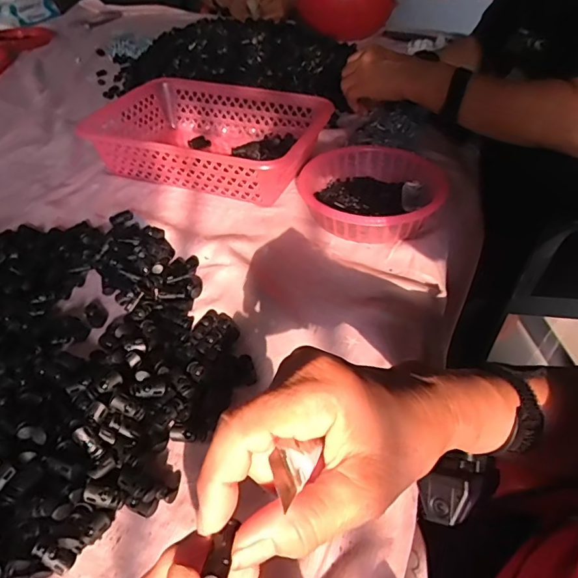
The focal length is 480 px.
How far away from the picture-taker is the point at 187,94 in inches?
28.77

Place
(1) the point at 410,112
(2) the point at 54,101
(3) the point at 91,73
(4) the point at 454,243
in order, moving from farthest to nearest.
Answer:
1. (3) the point at 91,73
2. (2) the point at 54,101
3. (1) the point at 410,112
4. (4) the point at 454,243

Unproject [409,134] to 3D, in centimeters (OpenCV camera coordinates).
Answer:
(18.5, -23.9, 73.8)

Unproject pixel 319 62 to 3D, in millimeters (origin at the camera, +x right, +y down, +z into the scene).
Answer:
(56, -413, 870)

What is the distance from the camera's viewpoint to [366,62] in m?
0.687

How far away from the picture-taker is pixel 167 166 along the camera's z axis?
0.608 metres

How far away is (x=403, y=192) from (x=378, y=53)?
24.2 cm

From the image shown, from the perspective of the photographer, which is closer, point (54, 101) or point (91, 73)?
point (54, 101)

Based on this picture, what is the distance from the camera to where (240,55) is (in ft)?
2.772

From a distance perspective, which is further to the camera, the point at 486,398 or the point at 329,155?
the point at 329,155

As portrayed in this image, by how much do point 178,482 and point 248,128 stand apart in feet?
1.771

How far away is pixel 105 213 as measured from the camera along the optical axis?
1.941 ft

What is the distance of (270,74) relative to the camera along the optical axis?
82.7 cm

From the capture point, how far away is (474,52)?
2.596 ft

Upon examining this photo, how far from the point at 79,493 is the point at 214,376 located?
13.1 cm

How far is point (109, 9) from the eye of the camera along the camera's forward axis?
4.182 feet

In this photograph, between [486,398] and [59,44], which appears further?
[59,44]

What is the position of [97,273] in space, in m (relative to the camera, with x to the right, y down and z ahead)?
(-0.205, -0.016, 0.512)

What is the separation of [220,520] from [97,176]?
57.8 centimetres

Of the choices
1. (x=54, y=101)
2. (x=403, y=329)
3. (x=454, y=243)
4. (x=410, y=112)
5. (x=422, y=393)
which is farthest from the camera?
(x=54, y=101)

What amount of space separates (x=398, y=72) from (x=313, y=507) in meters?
0.637

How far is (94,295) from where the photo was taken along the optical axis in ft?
1.615

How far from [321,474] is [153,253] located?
369mm
